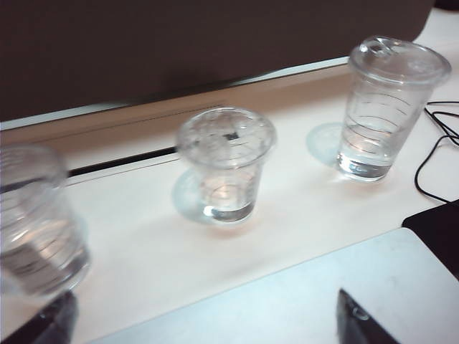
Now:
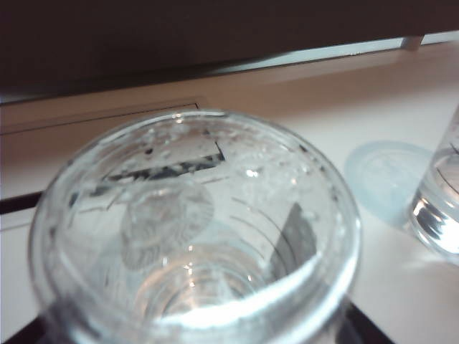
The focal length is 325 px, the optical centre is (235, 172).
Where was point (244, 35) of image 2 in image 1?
[248, 61]
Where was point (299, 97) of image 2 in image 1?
[284, 97]
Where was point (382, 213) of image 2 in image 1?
[322, 159]
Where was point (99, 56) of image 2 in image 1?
[164, 79]
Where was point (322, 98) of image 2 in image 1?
[299, 98]
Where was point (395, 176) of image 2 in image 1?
[334, 141]
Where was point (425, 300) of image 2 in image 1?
[335, 195]
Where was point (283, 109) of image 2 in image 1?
[274, 105]
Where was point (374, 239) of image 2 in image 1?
[315, 171]
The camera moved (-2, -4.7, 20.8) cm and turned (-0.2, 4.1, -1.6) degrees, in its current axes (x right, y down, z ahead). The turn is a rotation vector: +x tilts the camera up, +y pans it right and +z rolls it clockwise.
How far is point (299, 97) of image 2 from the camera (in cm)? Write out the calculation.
Match in image 1: (284, 97)
Lens distortion: small
With the camera's turn undone = (284, 97) rotated by (0.2, -4.1, 1.6) degrees = (263, 98)
Parallax in x = 263 - 299 = -36 px
Pixels from centre = 263 - 235 = 28 px
Depth = (focal length · move right - pixels from centre · move ahead) / parallax = (325 · (-2) - 28 · 20.8) / (-36) = (-650 - 582.4) / (-36) = -1232.4 / (-36) = 34.2 cm
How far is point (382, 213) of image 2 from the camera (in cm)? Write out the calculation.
Match in image 1: (322, 159)
Lens distortion: small
With the camera's turn undone = (322, 159) rotated by (0.2, -4.1, 1.6) degrees = (298, 160)
Parallax in x = 298 - 382 = -84 px
Pixels from centre = 298 - 235 = 63 px
Depth = (focal length · move right - pixels from centre · move ahead) / parallax = (325 · (-2) - 63 · 20.8) / (-84) = (-650 - 1310.4) / (-84) = -1960.4 / (-84) = 23.3 cm
